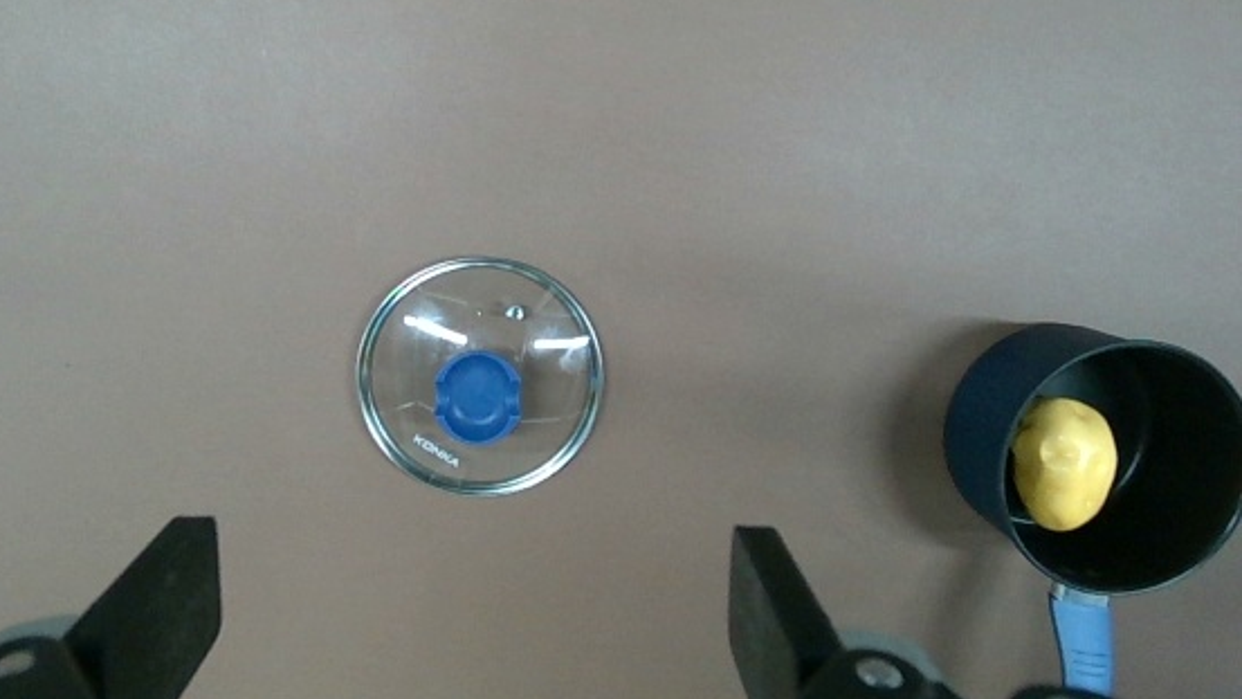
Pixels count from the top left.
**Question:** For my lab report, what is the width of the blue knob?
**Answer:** 5 centimeters.

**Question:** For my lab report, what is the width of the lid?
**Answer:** 17 centimeters.

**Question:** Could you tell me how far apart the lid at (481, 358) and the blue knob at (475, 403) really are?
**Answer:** 3 centimeters.

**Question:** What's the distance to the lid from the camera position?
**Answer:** 57 centimeters.

